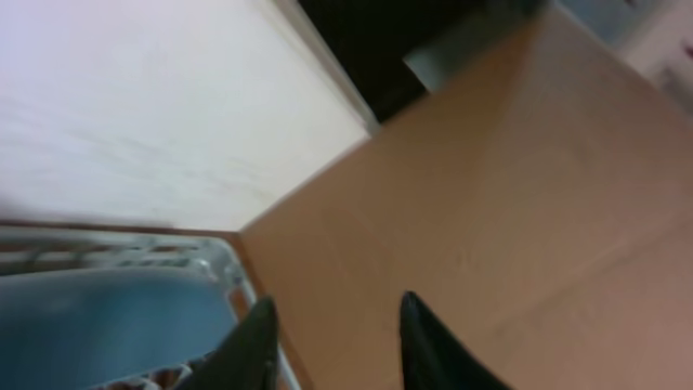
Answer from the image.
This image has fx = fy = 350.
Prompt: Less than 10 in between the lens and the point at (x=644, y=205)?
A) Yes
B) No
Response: B) No

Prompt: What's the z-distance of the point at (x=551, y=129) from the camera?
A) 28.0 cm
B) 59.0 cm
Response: B) 59.0 cm

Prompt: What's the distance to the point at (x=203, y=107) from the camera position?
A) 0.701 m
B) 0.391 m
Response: B) 0.391 m

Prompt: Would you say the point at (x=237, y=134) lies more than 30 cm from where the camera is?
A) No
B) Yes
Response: B) Yes

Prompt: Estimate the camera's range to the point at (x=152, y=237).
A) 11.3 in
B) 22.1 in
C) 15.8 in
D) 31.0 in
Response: C) 15.8 in

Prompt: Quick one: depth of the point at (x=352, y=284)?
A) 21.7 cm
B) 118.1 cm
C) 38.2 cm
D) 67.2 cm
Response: D) 67.2 cm

